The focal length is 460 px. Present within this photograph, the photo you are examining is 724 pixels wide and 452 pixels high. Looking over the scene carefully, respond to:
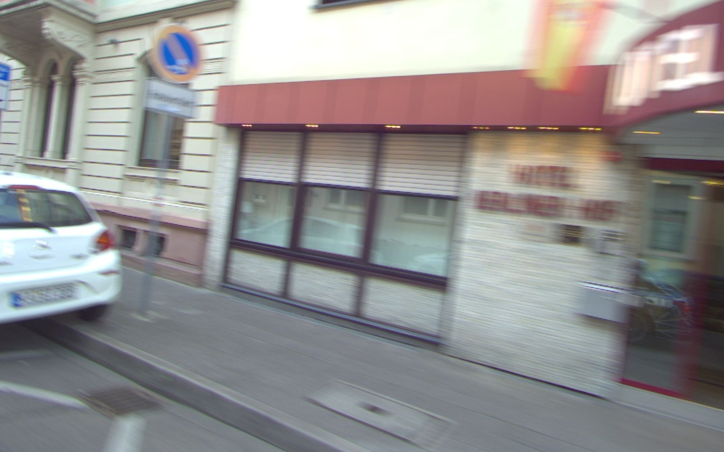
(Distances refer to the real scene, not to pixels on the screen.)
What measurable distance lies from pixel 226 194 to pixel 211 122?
126cm

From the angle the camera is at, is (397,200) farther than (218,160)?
No

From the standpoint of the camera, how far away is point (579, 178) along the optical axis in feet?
15.7

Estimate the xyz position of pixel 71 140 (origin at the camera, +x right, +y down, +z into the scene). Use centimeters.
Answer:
(-602, -171, 928)

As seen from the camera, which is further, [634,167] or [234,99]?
[234,99]

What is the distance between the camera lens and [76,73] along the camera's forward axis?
30.3 feet

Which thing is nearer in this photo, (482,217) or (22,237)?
(22,237)

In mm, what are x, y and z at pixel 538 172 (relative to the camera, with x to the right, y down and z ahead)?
(1859, -539, 4945)

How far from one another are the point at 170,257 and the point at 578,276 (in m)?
6.14

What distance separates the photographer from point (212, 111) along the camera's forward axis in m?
7.40

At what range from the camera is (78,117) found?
9247 mm

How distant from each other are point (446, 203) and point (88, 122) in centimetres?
770

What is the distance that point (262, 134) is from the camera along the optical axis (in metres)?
6.98

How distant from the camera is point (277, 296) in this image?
6.65m

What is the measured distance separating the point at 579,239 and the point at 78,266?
4903 millimetres

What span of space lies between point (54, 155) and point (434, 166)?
880 cm

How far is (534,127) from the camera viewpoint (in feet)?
16.3

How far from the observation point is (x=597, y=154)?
4.70m

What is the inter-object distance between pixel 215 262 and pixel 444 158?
12.9ft

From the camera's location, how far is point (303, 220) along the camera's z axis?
658 centimetres

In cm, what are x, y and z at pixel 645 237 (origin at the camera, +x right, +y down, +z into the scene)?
(274, 10, 458)

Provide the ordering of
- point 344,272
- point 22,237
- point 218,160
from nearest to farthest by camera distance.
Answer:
1. point 22,237
2. point 344,272
3. point 218,160

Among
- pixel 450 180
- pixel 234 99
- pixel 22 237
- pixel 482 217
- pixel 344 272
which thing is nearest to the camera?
pixel 22 237
